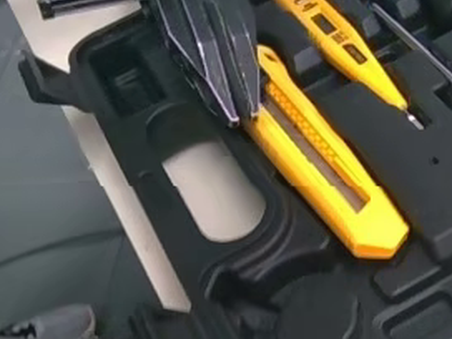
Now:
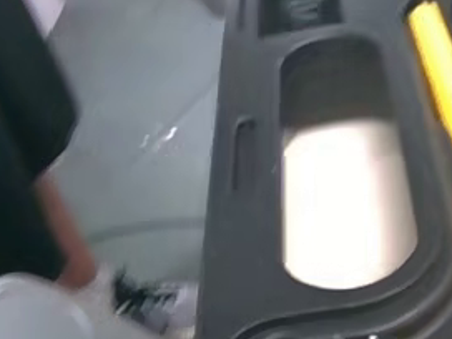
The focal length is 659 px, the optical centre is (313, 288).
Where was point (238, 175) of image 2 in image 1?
[158, 201]
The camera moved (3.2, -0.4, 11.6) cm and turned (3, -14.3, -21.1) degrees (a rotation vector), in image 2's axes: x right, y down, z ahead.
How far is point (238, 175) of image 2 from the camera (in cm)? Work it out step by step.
Match in image 1: (158, 201)
Lens distortion: small
With the camera's turn undone = (158, 201) rotated by (-3, 14.3, 21.1) degrees = (356, 218)
Disparity in x = 356 - 238 = 118 px
Pixels from centre = 356 - 313 = 43 px
Depth = (focal length * move right - pixels from centre * move ahead) / disparity = (659 * 3.2 - 43 * 11.6) / 118 = (2108.8 - 498.8) / 118 = 1610 / 118 = 13.6 cm
